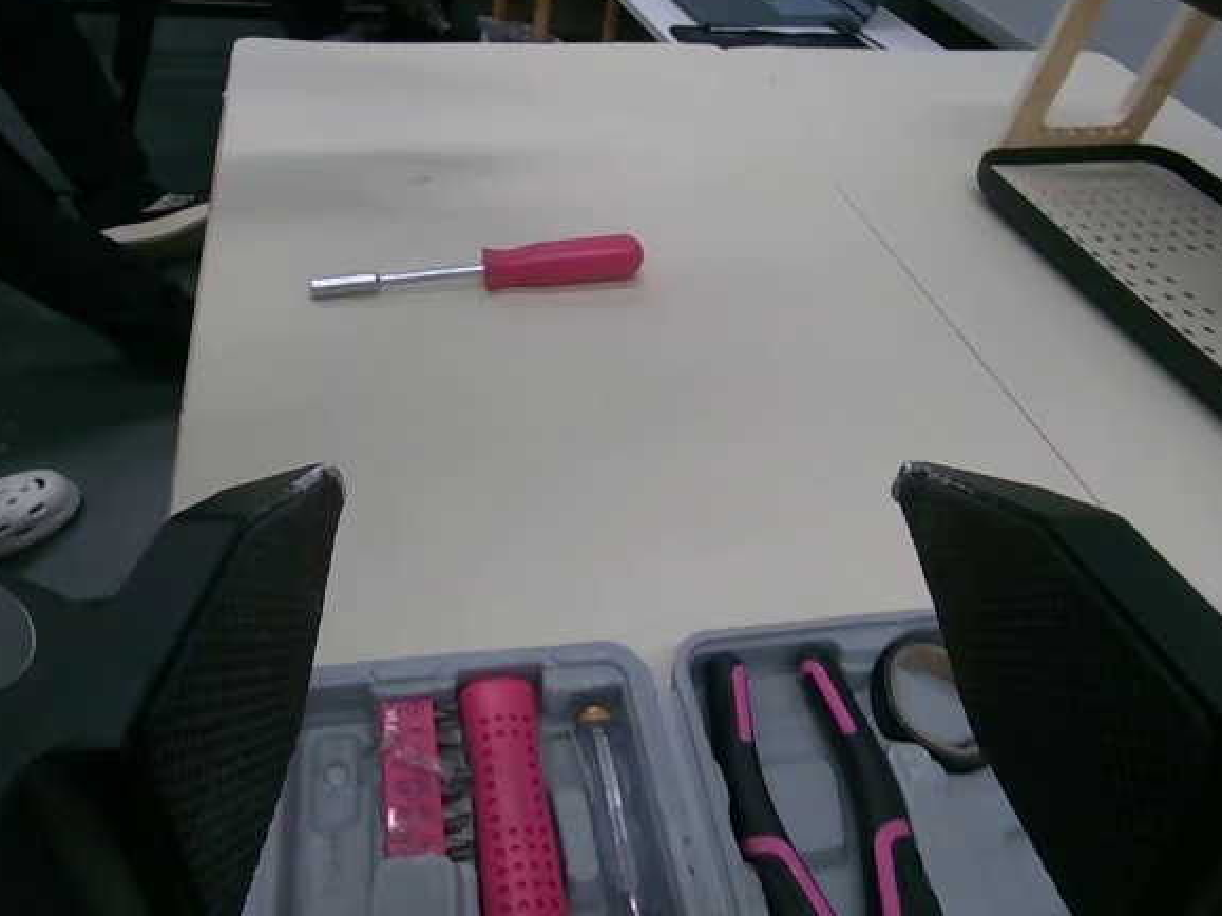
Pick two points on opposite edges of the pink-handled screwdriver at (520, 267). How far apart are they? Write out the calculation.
Real span ~ 17.1 cm
Edges: (310, 288), (642, 255)
Apparent span = sqrt((642 - 310)**2 + (288 - 255)**2) = 334 px
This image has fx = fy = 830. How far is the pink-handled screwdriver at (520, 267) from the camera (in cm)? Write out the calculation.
Distance = focal length * real span / apparent span = 830 * 17.1 / 334 = 42.5 cm
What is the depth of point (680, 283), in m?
0.445
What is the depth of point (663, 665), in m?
0.286
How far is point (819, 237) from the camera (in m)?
0.491
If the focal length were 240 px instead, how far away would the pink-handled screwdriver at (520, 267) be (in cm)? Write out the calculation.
Distance = focal length * real span / apparent span = 240 * 17.1 / 334 = 12.3 cm
